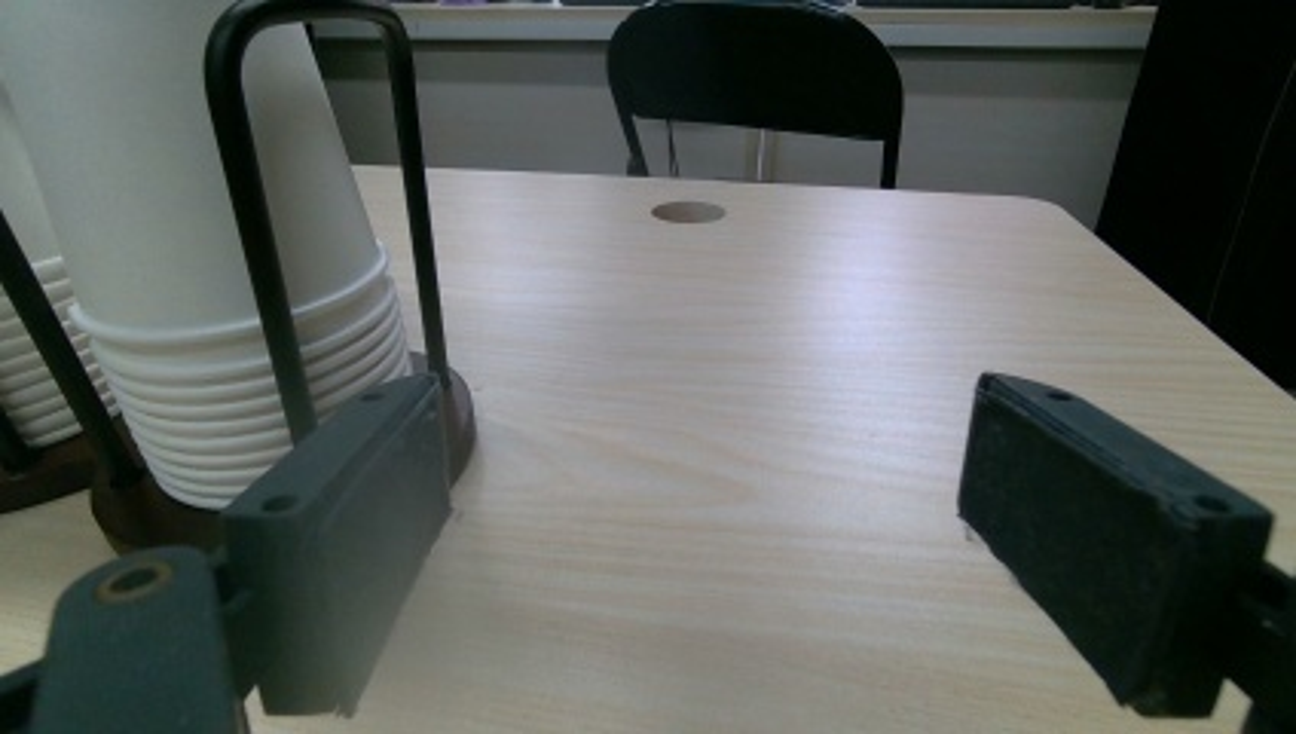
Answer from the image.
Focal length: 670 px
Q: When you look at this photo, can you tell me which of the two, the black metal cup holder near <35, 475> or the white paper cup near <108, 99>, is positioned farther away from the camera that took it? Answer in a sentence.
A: The farther one is the black metal cup holder.
